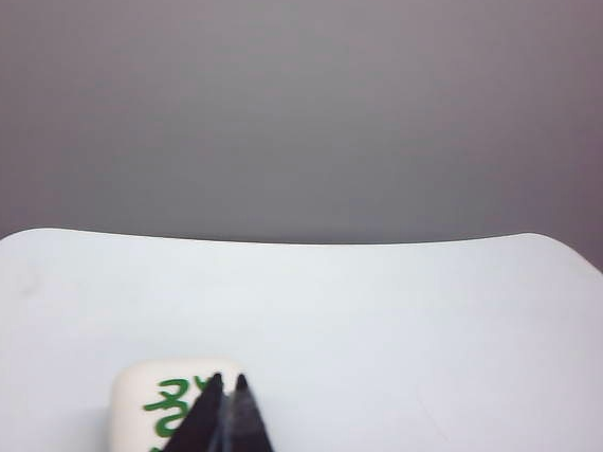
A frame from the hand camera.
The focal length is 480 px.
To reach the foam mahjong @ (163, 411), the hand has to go left.
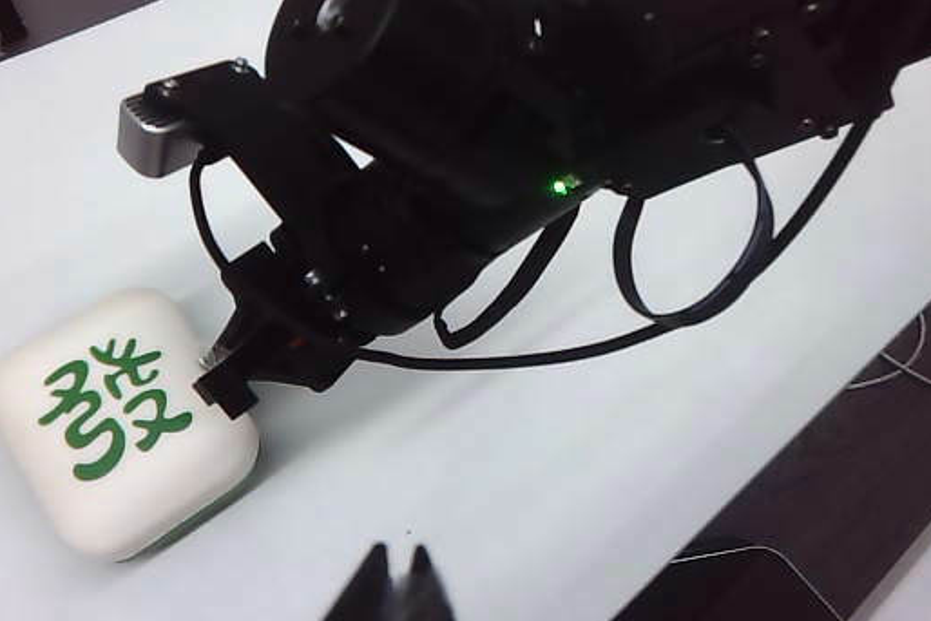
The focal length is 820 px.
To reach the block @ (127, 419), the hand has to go left.
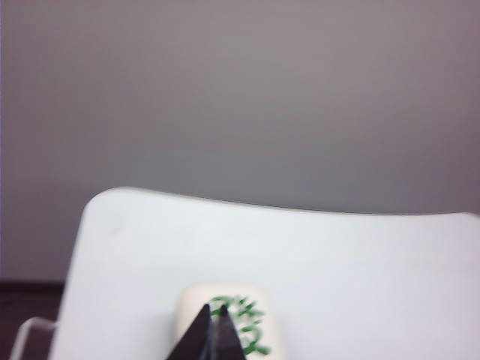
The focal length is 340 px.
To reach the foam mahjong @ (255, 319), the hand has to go right.
